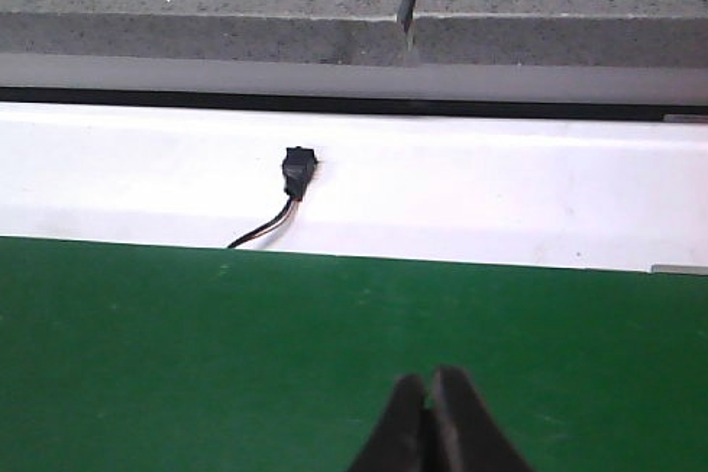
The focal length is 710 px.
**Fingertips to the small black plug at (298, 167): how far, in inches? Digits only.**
16.0

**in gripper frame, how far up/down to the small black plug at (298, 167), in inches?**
down 2.4

